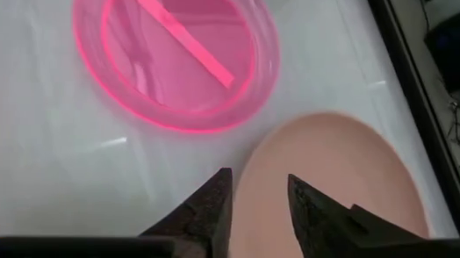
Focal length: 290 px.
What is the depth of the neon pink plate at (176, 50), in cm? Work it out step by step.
Real span ~ 15.7 cm
Edge pixels: (80, 51), (278, 51)
Span in the image = 278 - 80 = 198 px
Depth = focal length * real span / span in the image = 290 * 15.7 / 198 = 23.0 cm
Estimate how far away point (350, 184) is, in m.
0.254
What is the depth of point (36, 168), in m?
0.155
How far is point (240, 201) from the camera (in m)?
0.203
